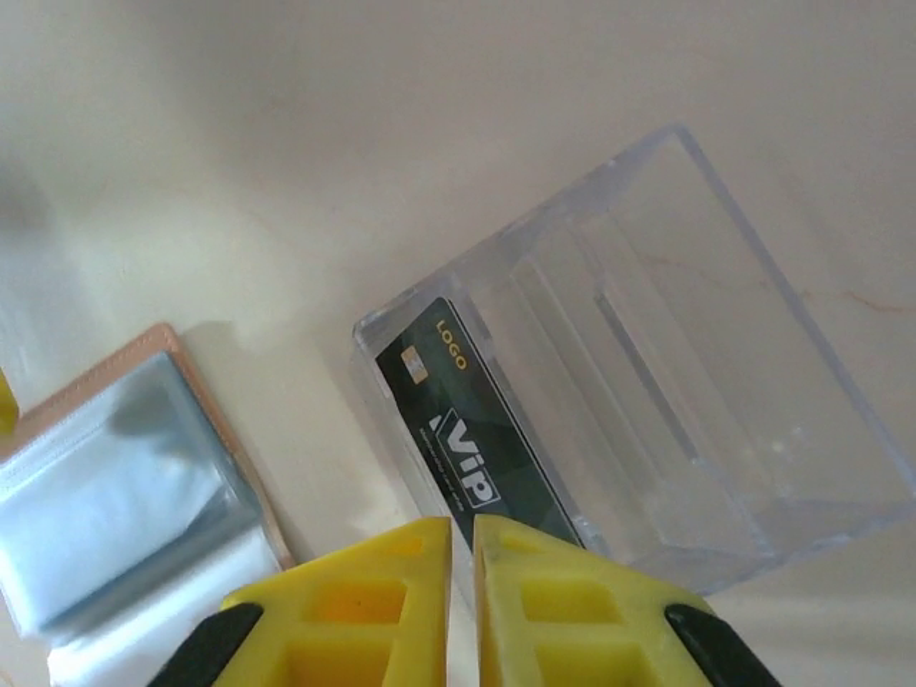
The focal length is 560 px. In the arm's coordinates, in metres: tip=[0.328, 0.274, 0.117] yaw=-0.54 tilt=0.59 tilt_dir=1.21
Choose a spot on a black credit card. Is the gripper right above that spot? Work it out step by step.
Black credit card: pixel (481, 461)
Spot straight below the gripper: (490, 488)
Error right in the picture ≈ -0.003 m
Error up in the picture ≈ 0.007 m
Picture right, in the arm's axes = (cos(yaw), sin(yaw)) = (cos(-0.54), sin(-0.54)) = (0.858, -0.514)
Picture up, in the arm's axes = (-sin(yaw), cos(yaw)) = (0.514, 0.858)
Move = error right · picture right + error up · picture up = -0.003 · (0.858, -0.514) + 0.007 · (0.514, 0.858) = (0.001, 0.008) m
New position = tip + move = (0.328, 0.274) + (0.001, 0.008) = (0.329, 0.282) m
Distance to move = √(0.001² + 0.008²) = 0.008 m
Lined up (within 0.02 m)? 0.008 < 0.02, so yes
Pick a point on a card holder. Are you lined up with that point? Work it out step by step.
Card holder: pixel (132, 493)
Spot straight below the gripper: (490, 488)
Error right in the picture ≈ -0.129 m
Error up in the picture ≈ -0.008 m
Picture right, in the arm's axes = (cos(yaw), sin(yaw)) = (cos(-0.54), sin(-0.54)) = (0.858, -0.514)
Picture up, in the arm's axes = (-sin(yaw), cos(yaw)) = (0.514, 0.858)
Move = error right · picture right + error up · picture up = -0.129 · (0.858, -0.514) + (-0.008) · (0.514, 0.858) = (-0.115, 0.059) m
New position = tip + move = (0.328, 0.274) + (-0.115, 0.059) = (0.213, 0.333) m
Distance to move = √((-0.115)² + 0.059²) = 0.129 m
Lined up (within 0.02 m)? 0.129 ≥ 0.02, so no
